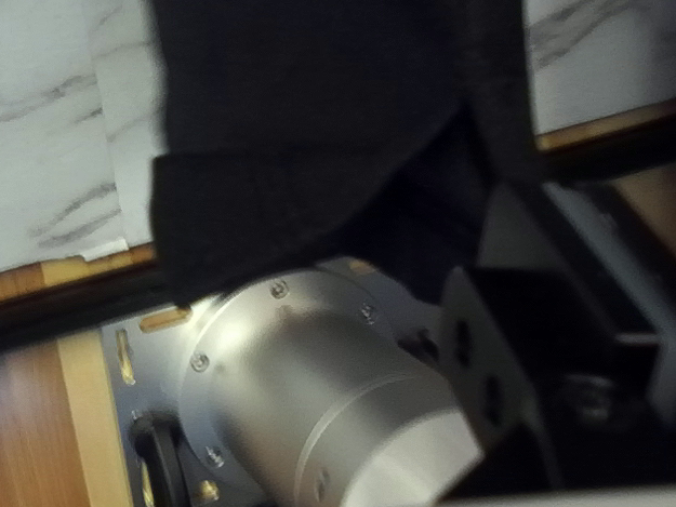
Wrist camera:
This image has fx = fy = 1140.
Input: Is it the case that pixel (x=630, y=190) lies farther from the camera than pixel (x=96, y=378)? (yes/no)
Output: yes
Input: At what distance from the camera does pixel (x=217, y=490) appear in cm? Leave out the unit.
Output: 60.7
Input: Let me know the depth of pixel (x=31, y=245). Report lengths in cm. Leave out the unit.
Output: 52.6
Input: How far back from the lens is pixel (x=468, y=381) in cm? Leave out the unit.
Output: 15.0
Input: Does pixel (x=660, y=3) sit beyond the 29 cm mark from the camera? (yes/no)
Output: yes
